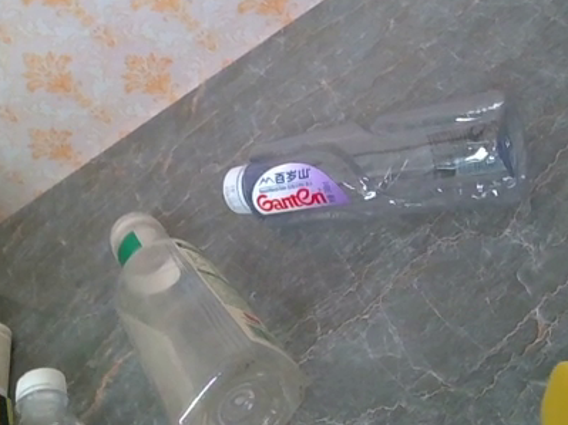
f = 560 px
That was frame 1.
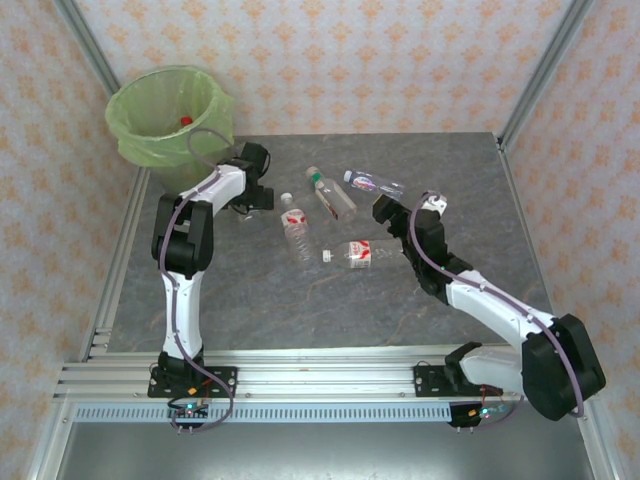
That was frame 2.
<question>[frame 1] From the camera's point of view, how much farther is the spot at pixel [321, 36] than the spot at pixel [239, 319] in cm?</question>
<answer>About 17.8 cm</answer>
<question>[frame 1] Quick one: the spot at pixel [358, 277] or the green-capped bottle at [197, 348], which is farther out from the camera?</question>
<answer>The spot at pixel [358, 277]</answer>
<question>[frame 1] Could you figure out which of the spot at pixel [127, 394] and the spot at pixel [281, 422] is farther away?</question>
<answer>The spot at pixel [127, 394]</answer>
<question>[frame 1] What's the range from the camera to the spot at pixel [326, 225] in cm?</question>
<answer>About 35.3 cm</answer>
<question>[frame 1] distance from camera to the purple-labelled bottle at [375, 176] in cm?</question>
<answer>About 29.2 cm</answer>
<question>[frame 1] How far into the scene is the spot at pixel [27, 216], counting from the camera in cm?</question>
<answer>About 61.8 cm</answer>
